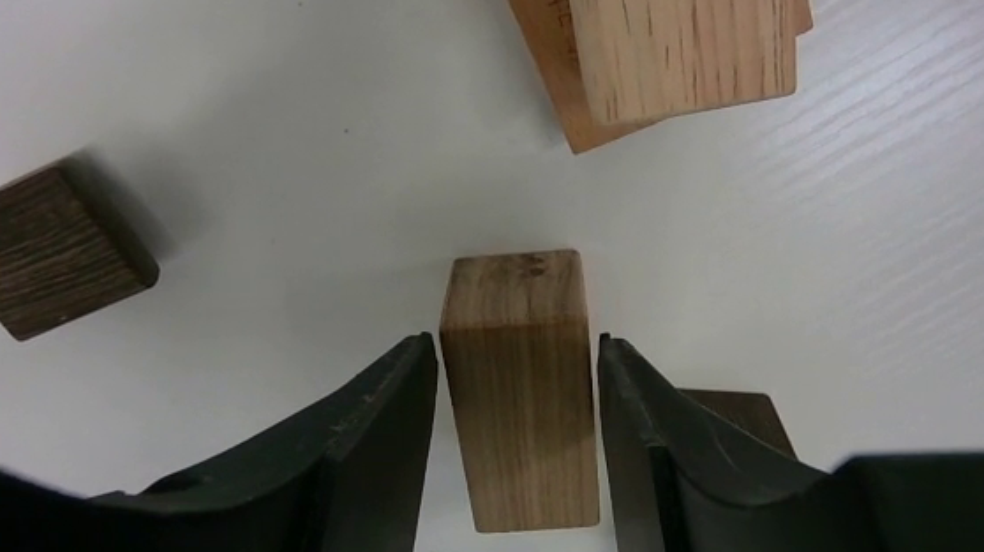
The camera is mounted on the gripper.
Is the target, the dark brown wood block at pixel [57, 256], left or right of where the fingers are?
left
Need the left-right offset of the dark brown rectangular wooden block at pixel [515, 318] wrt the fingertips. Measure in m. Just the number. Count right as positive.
0.001
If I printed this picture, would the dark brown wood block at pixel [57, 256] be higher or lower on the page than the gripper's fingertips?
higher
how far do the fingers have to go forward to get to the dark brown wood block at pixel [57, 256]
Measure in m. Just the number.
0.010
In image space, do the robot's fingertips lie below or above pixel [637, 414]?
above
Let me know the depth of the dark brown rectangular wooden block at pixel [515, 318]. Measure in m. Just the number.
0.134
